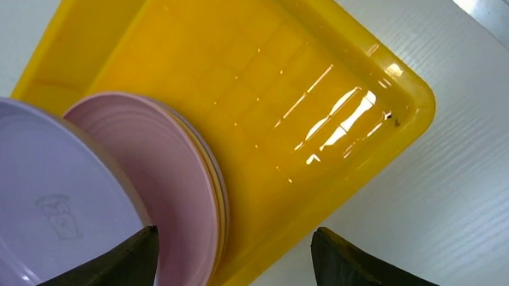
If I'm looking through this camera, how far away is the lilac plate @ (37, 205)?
Approx. 10 in
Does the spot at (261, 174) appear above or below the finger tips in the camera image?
Above
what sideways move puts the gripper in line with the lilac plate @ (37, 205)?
6 in left
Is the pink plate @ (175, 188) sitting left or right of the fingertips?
Left
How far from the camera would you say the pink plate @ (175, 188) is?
Approx. 11 in
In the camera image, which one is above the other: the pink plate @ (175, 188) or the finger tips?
The pink plate @ (175, 188)
